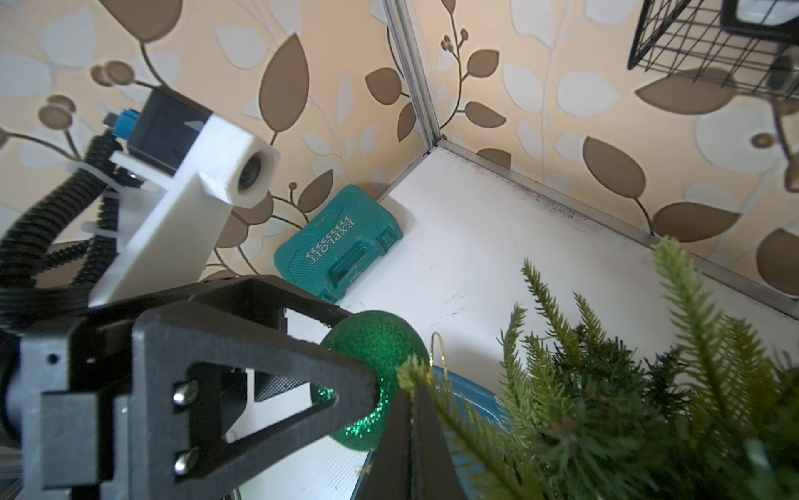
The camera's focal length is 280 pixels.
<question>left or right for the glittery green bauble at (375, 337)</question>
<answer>left</answer>
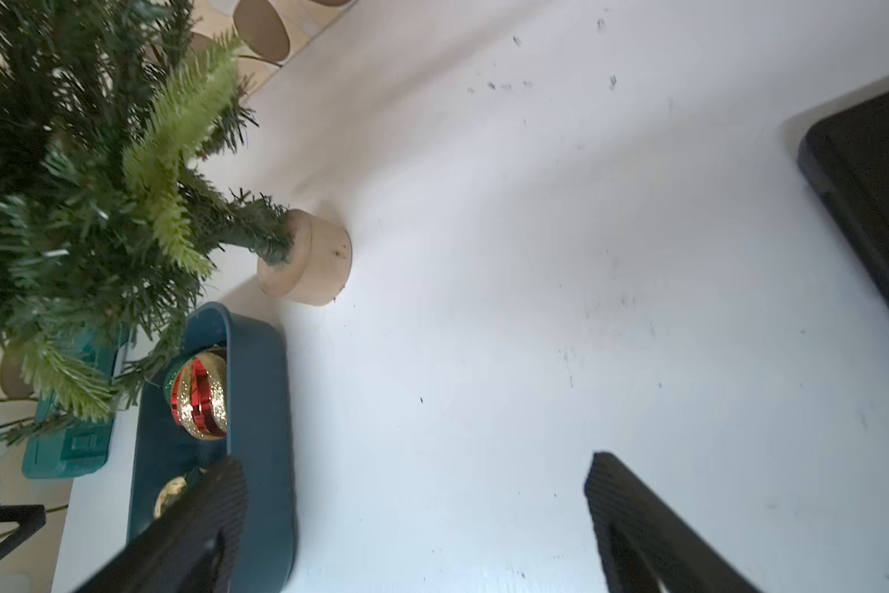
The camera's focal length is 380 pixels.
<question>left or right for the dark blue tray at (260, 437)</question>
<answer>left</answer>
